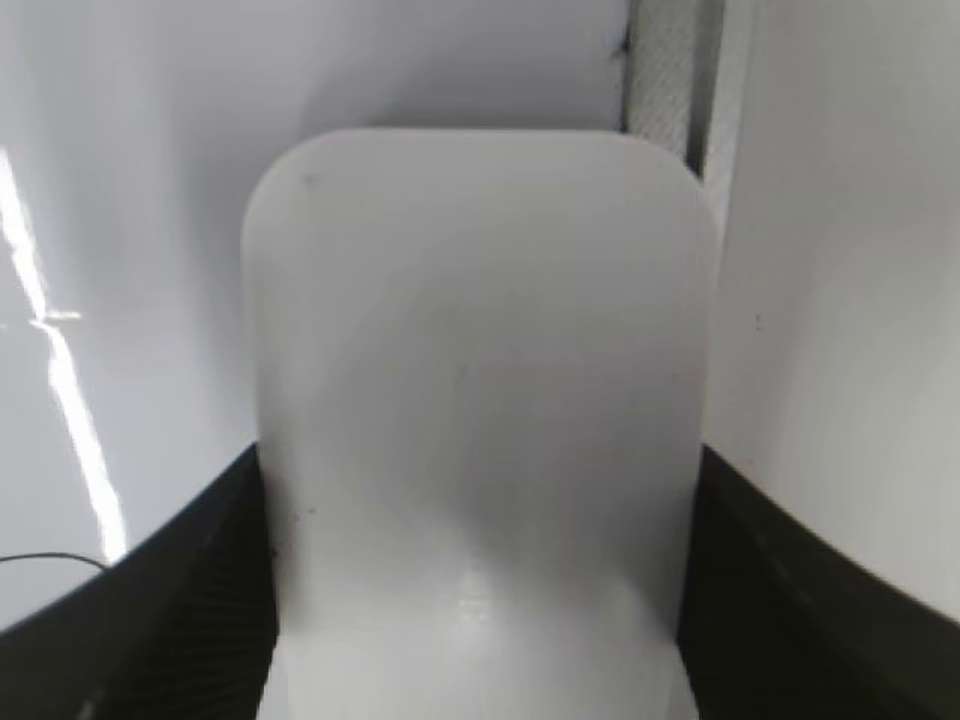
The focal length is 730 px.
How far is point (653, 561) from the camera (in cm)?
10.3
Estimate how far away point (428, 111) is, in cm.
11.6
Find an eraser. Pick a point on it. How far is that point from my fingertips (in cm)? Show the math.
Where the fingertips would meet: pixel (476, 487), depth: about 12.1 cm
Eraser: pixel (480, 389), depth: about 9.6 cm
Ahead = object depth - fingertip depth = 9.6 - 12.1 = -2.5 cm
Right of the fingertips: about 0.1 cm
Down from the fingertips: about -1.8 cm
Distance = sqrt(ahead^2 + right^2 + down^2) = sqrt((-2.5)^2 + 0.1^2 + (-1.8)^2) = 3.1 cm
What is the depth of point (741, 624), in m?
0.090
